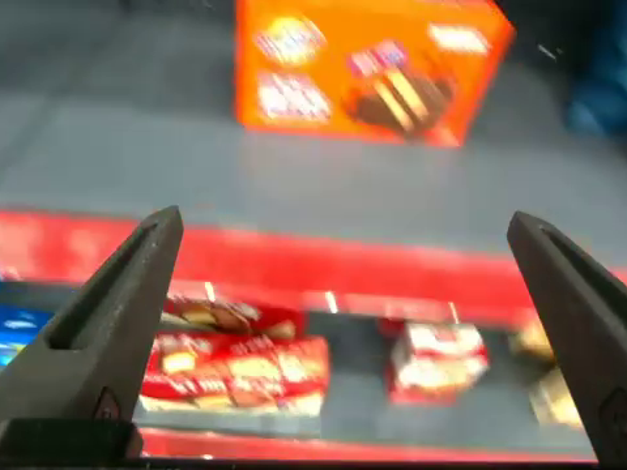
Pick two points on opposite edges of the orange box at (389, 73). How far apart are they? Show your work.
True size: about 18.1 cm
Opposite edges: (237, 73), (493, 73)
Apparent size = 493 - 237 = 256 px
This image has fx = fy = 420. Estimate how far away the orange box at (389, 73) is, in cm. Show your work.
Distance = focal length * true size / apparent size = 420 * 18.1 / 256 = 29.7 cm
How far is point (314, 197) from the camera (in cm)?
28.2
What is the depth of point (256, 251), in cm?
26.0
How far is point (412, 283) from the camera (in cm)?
28.3
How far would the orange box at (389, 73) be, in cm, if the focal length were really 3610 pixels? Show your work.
Distance = focal length * true size / apparent size = 3610 * 18.1 / 256 = 255.2 cm
